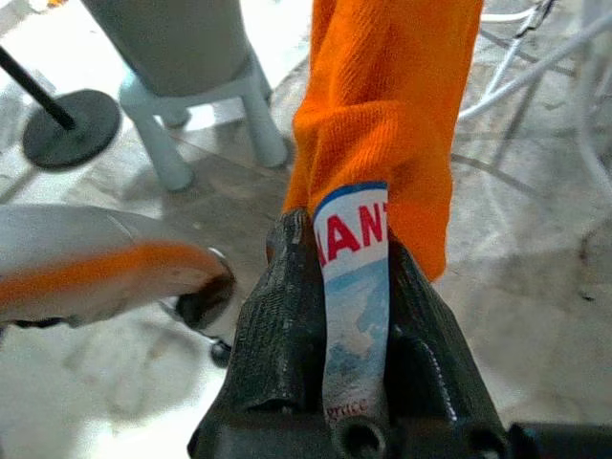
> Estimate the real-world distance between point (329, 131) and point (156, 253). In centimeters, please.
Approximately 31.0 cm.
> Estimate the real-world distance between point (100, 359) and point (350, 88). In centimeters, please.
Approximately 93.0 cm.
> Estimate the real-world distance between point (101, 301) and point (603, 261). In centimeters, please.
Approximately 96.3 cm.
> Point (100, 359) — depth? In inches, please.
About 32.8 in.
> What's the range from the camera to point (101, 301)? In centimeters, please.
Its depth is about 31.0 cm.
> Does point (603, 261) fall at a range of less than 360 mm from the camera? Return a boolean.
False
